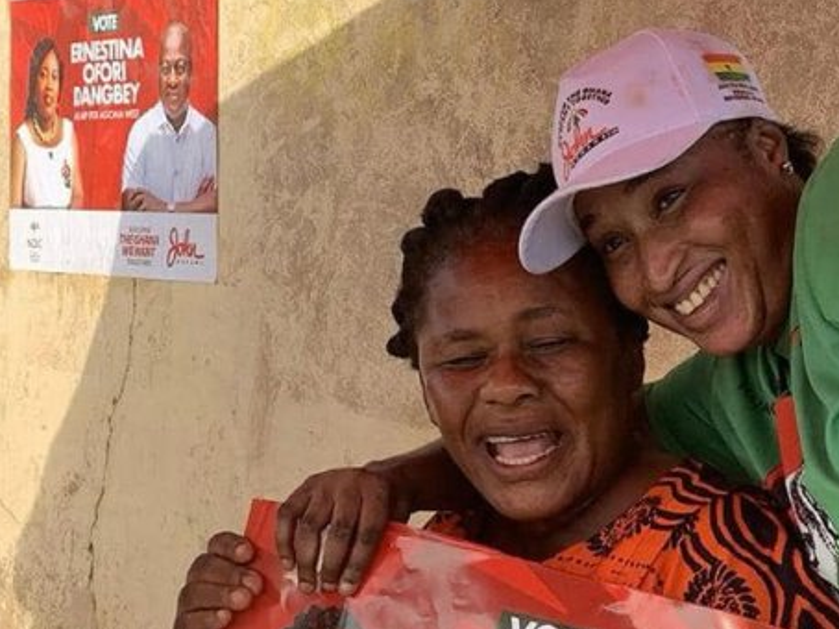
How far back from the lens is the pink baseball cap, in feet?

5.5

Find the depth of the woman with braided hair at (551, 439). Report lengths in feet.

6.0

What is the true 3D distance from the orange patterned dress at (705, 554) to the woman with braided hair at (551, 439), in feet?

0.6

